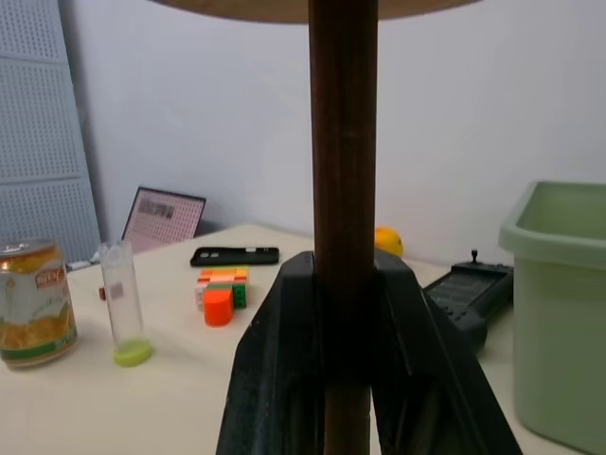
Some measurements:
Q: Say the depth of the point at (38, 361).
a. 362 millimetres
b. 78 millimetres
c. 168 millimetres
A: a
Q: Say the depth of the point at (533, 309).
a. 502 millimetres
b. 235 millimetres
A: b
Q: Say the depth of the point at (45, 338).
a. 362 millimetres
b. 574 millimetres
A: a
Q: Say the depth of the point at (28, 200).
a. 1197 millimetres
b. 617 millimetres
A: a
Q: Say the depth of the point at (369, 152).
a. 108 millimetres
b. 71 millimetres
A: b
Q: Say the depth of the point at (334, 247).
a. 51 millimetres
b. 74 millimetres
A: b
